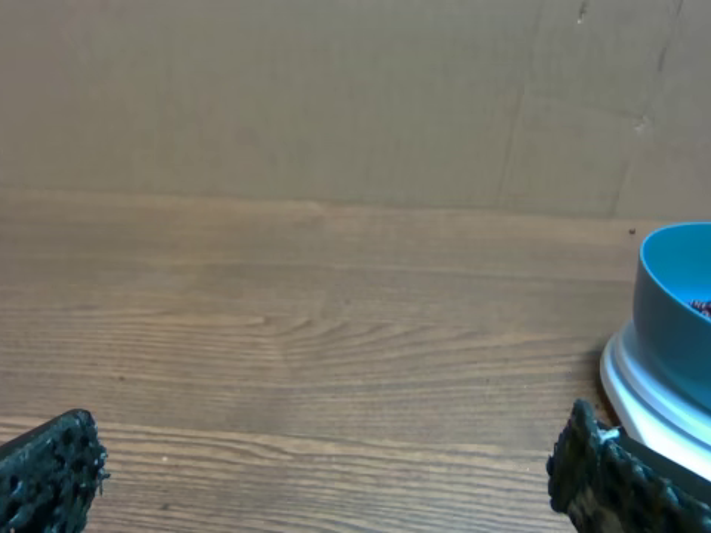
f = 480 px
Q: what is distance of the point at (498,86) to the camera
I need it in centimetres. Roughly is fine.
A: About 55 centimeters
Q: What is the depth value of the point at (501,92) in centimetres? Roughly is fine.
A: About 55 centimeters
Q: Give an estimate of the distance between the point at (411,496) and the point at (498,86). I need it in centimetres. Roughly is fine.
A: About 46 centimeters
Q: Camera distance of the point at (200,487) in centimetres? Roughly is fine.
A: About 26 centimeters
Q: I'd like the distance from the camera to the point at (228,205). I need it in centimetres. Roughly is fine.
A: About 60 centimeters
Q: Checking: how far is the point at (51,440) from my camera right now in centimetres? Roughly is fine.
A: About 8 centimeters
